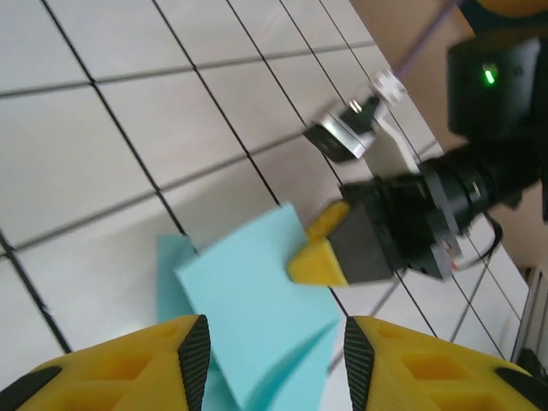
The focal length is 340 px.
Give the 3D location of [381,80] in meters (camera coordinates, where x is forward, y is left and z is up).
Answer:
(0.217, -0.070, 0.082)

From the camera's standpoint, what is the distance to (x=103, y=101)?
262mm

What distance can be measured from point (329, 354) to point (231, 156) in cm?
18.6

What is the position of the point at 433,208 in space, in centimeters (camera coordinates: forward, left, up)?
(20.5, -9.8, -0.1)

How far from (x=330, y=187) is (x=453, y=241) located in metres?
0.179

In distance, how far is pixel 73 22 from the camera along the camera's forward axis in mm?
272

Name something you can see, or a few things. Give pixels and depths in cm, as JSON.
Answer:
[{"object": "desk", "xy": [86, 171], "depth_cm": 23.6}]

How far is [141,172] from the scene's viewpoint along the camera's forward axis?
10.20 inches

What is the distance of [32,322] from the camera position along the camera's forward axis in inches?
7.46

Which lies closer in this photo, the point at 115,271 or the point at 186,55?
the point at 115,271

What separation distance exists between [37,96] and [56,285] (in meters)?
0.134

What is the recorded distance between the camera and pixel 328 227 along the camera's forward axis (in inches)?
9.22

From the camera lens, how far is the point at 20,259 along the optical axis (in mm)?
197

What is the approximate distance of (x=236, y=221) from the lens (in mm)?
292

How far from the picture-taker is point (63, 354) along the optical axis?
0.192m

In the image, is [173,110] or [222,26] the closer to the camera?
[173,110]

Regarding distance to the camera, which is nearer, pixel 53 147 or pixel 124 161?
pixel 53 147

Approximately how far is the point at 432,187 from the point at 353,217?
5.0cm
